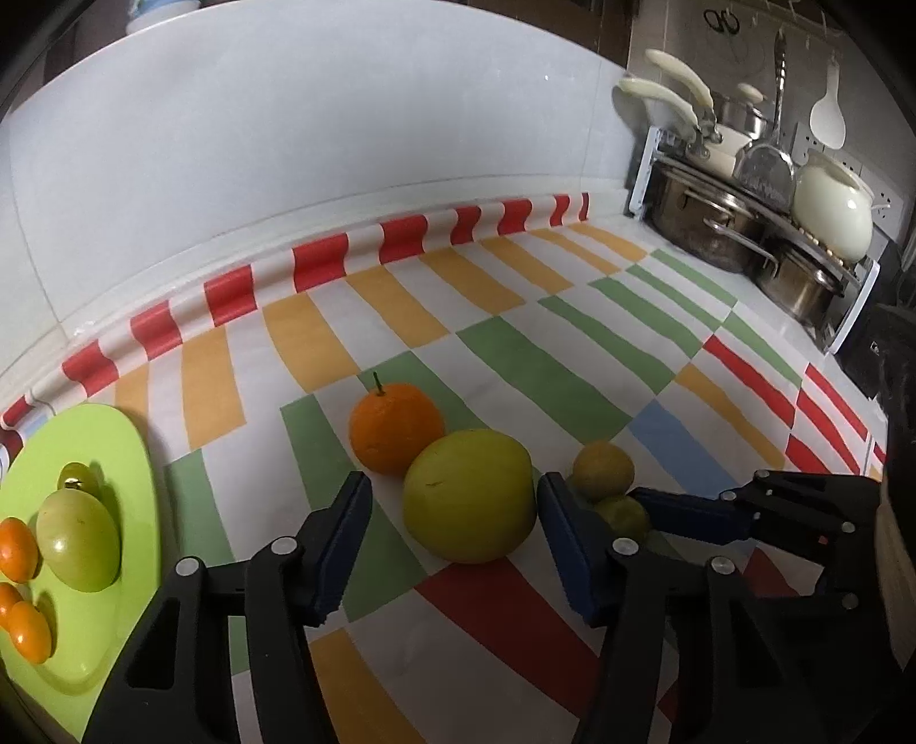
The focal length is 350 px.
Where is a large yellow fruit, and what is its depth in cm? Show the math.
Position in the image: (469, 489)
Opposite edges: (403, 503), (533, 491)
Size in the image = sqrt((533 - 403)^2 + (503 - 491)^2) = 131 px
Physical size ≈ 4.3 cm
Distance = focal length * physical size / size in the image = 350 * 4.3 / 131 = 11.5 cm
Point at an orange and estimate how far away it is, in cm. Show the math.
Position in the image: (395, 422)
Opposite edges: (356, 457), (422, 392)
Size in the image = sqrt((422 - 356)^2 + (457 - 392)^2) = 93 px
Physical size ≈ 3.9 cm
Distance = focal length * physical size / size in the image = 350 * 3.9 / 93 = 14.7 cm
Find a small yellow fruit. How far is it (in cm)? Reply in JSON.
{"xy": [624, 515], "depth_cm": 12.0}
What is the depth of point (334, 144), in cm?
20.6
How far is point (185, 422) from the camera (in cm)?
15.9
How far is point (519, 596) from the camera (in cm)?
11.8
